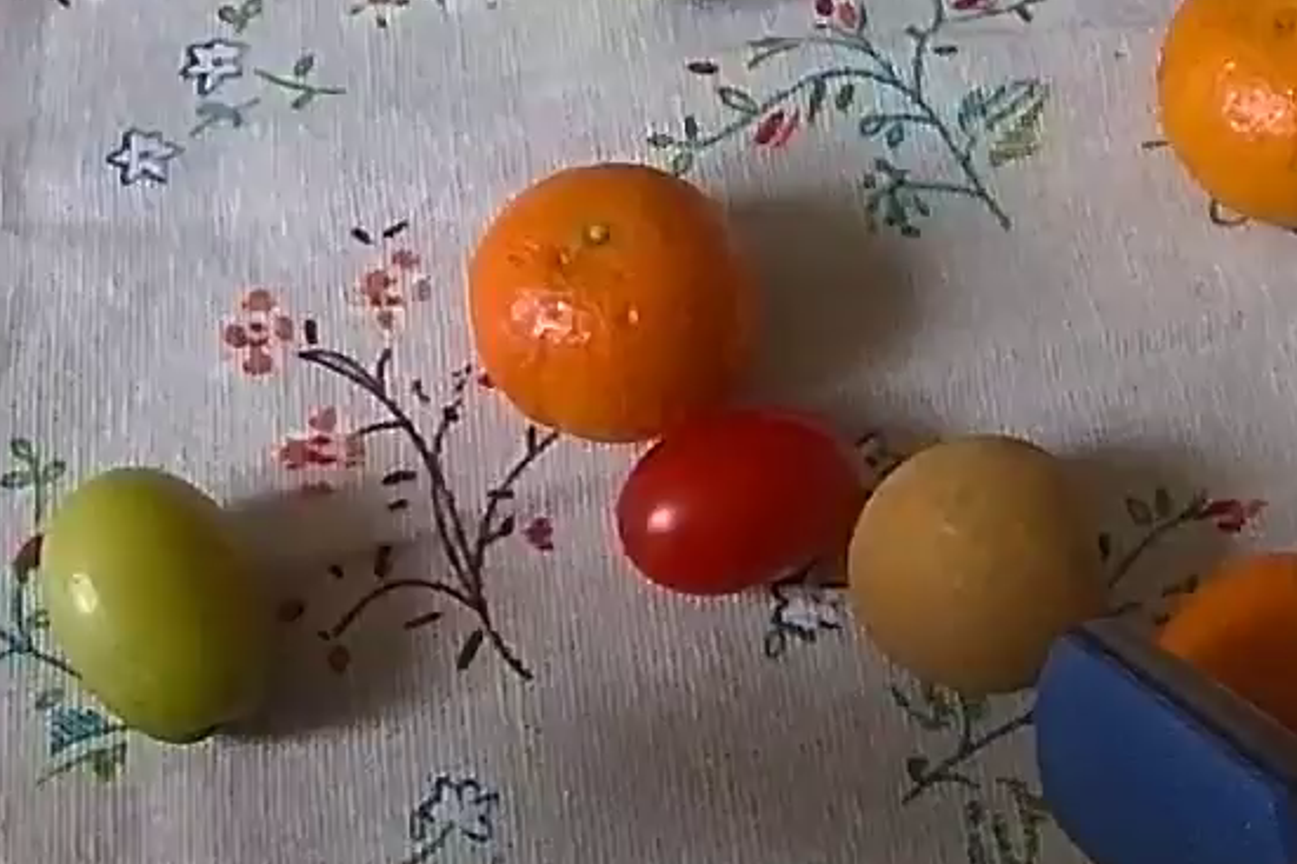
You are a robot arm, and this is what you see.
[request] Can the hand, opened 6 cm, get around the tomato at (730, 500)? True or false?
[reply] True.
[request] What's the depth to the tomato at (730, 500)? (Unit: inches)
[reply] Roughly 7.3 in.
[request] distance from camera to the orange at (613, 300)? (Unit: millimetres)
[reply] I'd estimate 189 mm.
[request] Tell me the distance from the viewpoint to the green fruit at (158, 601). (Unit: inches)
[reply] Approximately 7.2 in.
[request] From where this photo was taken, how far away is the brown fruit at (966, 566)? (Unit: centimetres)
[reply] Maybe 17.4 cm.
